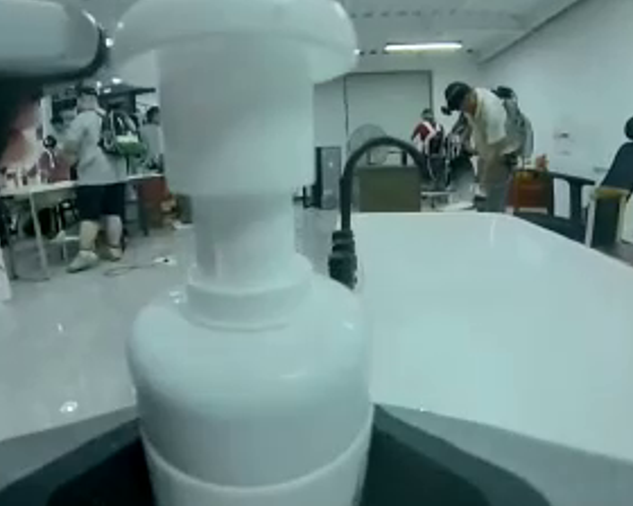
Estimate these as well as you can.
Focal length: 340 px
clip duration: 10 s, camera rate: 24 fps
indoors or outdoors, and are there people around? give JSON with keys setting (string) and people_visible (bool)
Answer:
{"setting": "indoors", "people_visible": true}
Is it the surface at [396, 25] or the surface at [197, 419] that's closer to the camera? Use a full sentence.
Answer:
Checking the surface at [396, 25] against the surface at [197, 419], the one with less depth is the surface at [197, 419].
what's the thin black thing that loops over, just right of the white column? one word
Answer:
Cable
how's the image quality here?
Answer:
It's soft and low-res, with a greenish tint and blurry background detail.
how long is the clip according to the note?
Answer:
10 s
